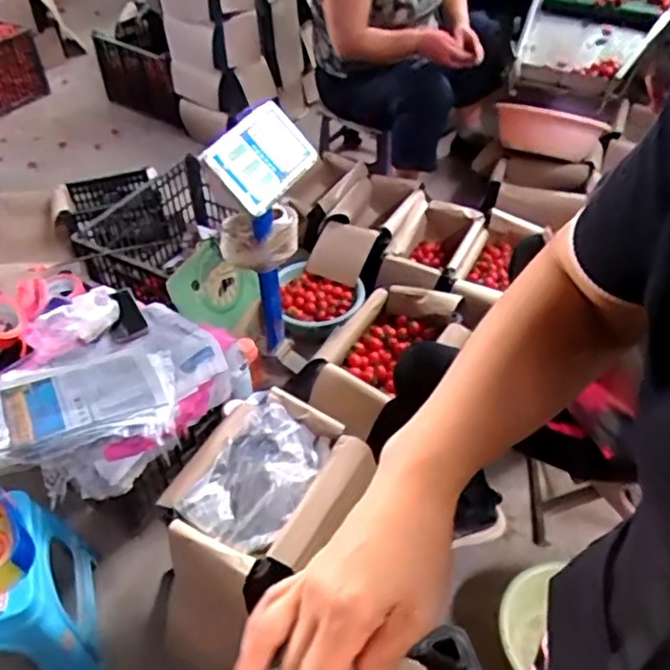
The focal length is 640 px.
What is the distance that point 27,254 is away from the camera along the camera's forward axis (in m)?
2.095

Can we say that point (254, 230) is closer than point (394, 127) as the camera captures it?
Yes

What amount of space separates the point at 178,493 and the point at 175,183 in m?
1.093

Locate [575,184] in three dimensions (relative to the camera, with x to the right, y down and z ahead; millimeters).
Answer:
(774, -485, 2098)

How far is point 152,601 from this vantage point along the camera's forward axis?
1225 mm

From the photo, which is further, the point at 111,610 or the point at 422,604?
the point at 111,610

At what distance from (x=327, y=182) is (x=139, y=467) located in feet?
3.950

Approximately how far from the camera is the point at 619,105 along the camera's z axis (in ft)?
6.937

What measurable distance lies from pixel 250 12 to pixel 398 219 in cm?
97.3

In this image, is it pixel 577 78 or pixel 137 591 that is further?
pixel 577 78

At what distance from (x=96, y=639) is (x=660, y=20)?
237.3 cm

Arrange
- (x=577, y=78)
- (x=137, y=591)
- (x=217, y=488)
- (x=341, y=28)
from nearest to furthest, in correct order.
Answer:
(x=217, y=488) < (x=137, y=591) < (x=341, y=28) < (x=577, y=78)

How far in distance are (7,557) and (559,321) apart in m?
0.921

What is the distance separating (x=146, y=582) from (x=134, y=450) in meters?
0.306

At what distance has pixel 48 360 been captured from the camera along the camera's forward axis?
1.277 meters

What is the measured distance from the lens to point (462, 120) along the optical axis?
2.336m

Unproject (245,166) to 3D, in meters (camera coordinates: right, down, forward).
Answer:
(-0.165, -0.309, 1.167)

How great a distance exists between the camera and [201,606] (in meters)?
0.902

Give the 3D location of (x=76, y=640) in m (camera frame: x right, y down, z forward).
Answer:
(-0.440, 0.522, 1.067)

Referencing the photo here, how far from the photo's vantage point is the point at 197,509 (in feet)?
3.395

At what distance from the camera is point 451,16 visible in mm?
2066

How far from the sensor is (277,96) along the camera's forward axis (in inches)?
97.63

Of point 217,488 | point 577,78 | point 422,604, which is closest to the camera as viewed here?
point 422,604
